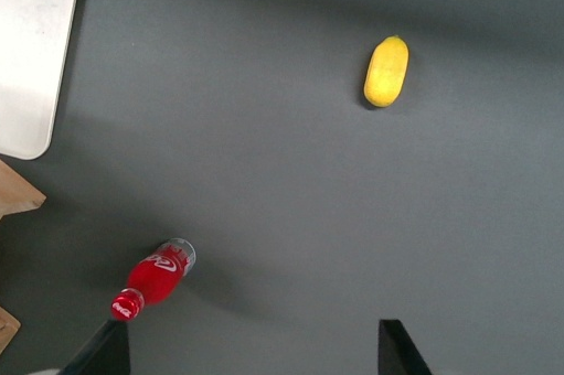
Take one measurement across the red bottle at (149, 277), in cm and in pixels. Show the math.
Actual span ≈ 5.0 cm
Opposite edges: (137, 265), (167, 295)
Apparent span = √((167 − 137)² + (295 − 265)²) = 42 px
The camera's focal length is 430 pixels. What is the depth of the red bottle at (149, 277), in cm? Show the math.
Depth = focal length × actual span / apparent span = 430 × 5.0 / 42 = 51.2 cm
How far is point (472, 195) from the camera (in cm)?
58.2
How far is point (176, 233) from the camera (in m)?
0.608
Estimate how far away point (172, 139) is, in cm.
59.2
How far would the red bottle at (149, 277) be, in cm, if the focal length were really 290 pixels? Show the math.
Depth = focal length × actual span / apparent span = 290 × 5.0 / 42 = 34.5 cm
